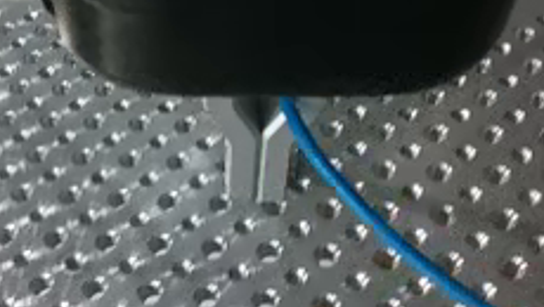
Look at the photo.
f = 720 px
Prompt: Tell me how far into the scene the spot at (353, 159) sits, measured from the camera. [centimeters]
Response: About 28.3 cm.

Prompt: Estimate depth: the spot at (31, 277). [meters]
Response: It's roughly 0.253 m from the lens.

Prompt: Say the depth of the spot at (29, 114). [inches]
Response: Looks like 12.0 in.

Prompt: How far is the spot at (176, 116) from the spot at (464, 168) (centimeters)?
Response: I get 11.7 cm.

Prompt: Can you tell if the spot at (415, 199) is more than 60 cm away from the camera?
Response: Nope.

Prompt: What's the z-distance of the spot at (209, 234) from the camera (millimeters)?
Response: Maybe 263 mm.

